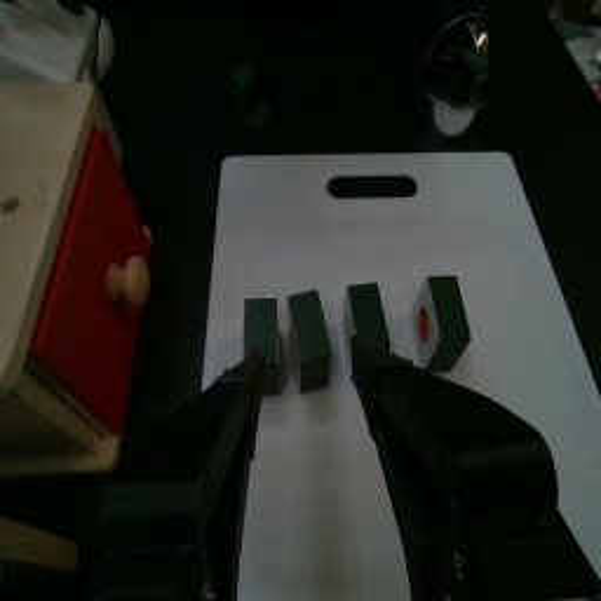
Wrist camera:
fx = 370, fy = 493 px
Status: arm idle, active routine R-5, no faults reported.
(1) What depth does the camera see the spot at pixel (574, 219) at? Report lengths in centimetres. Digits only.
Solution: 28.6
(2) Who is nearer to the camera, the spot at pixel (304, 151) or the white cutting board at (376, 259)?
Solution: white cutting board at (376, 259)
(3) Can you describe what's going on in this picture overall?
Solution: Two black gripper fingers reach over a white board with a handle slot, where four green blocks stand in a row. A small wooden cabinet with a red front sits to the left. The surface around the board is dark, and the lighting is dim.
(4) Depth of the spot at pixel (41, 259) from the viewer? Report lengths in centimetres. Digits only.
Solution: 15.5
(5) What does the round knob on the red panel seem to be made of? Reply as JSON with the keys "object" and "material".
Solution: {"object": "round knob", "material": "wood"}
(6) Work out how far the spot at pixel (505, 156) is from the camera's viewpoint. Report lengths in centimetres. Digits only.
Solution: 30.6
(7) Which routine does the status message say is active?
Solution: Routine R-5
